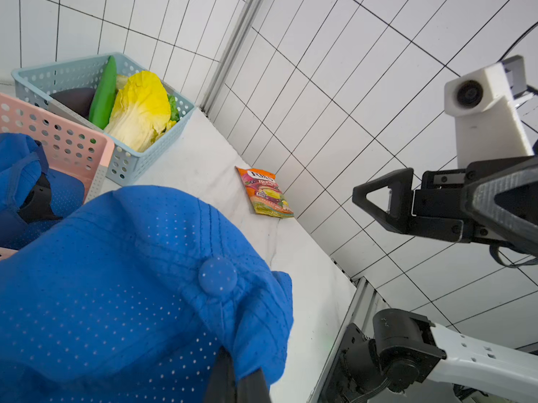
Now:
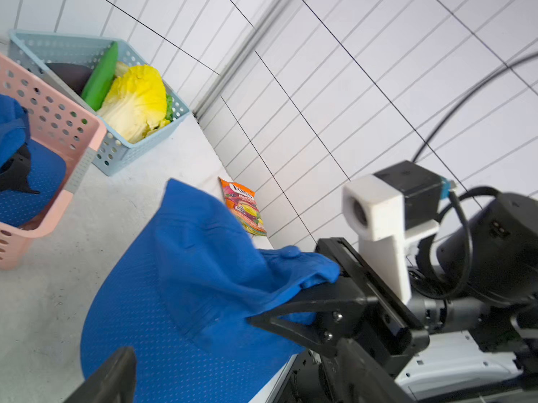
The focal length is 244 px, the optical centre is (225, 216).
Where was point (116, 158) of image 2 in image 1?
[129, 170]
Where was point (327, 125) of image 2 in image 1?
[341, 86]
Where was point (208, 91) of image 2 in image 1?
[211, 82]
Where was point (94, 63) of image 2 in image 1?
[96, 82]
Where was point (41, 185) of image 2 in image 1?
[64, 210]
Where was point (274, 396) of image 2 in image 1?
[324, 379]
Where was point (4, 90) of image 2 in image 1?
[18, 128]
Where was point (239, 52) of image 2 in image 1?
[235, 33]
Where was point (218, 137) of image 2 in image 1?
[229, 126]
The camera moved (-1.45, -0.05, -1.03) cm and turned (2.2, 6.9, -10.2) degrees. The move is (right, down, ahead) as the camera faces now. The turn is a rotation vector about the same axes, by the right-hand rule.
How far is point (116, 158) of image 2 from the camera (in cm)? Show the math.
Same point in image 1: (129, 170)
Lens distortion: small
Without the rotation = (129, 170) rotated by (-2.2, -6.9, 10.2) degrees = (104, 158)
Disparity in x = 104 - 116 = -12 px
Pixels from centre = 104 - 225 = -121 px
Depth = (focal length × move right - pixels from centre × move ahead) / disparity = (244 × (-1.45) - (-121) × (-1.03)) / (-12) = (-353.8 - 124.63) / (-12) = -478.43 / (-12) = 39.9 cm
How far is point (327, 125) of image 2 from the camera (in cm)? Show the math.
Same point in image 1: (341, 86)
Lens distortion: small, but non-square pixels can throw off triangulation
Estimated depth ≈ 64.6 cm
